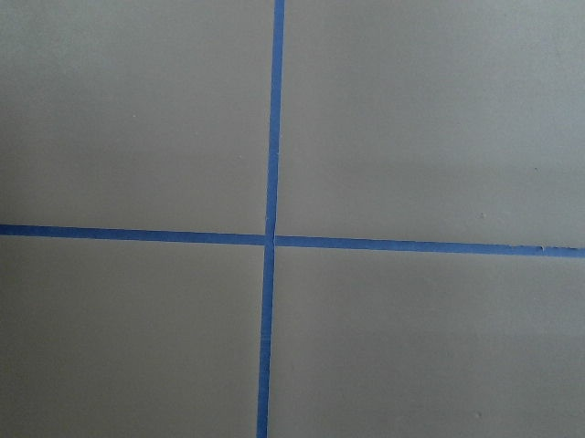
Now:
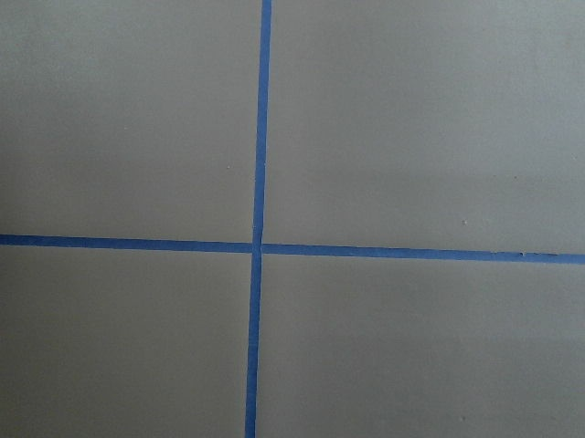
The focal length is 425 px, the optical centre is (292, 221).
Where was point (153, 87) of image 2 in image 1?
[162, 73]
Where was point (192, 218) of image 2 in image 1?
[203, 209]
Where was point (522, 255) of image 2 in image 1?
[542, 248]
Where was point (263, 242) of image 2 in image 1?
[276, 234]
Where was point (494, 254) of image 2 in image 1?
[513, 247]
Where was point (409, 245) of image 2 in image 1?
[425, 237]
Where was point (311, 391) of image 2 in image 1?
[324, 387]
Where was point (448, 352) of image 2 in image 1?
[465, 348]
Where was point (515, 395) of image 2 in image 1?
[532, 392]
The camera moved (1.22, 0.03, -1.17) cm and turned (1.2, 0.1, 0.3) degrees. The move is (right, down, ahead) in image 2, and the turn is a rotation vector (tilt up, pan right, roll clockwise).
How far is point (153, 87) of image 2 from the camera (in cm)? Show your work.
In image 1: (162, 73)
Lens distortion: small
Without the rotation = (162, 73) rotated by (-1.2, -0.1, -0.3) degrees = (161, 84)
Parallax in x = 161 - 153 = 8 px, too small to triangulate
Estimated depth ≈ 42.2 cm
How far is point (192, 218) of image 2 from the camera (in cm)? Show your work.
In image 1: (203, 209)
Lens distortion: small
Without the rotation = (203, 209) rotated by (-1.2, -0.1, -0.3) degrees = (202, 218)
Parallax in x = 202 - 192 = 10 px
Pixels from centre = 202 - 292 = -90 px
Depth = (focal length * move right - pixels from centre * move ahead) / parallax = (425 * 1.22 - (-90) * (-1.17)) / 10 = (518.5 - 105.3) / 10 = 413.2 / 10 = 41.3 cm
